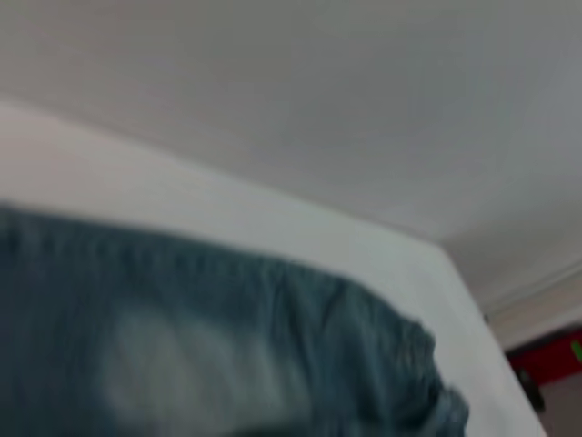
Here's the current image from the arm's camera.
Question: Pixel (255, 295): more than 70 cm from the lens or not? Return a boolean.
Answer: False

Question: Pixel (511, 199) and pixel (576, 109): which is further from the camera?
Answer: Pixel (511, 199).

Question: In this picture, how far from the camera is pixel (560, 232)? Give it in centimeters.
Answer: Approximately 96.0 cm.

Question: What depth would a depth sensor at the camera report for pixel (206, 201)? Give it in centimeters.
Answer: Approximately 47.5 cm.

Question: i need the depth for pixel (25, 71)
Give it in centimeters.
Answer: Approximately 35.1 cm.

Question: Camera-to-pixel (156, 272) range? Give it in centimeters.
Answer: Approximately 37.5 cm.

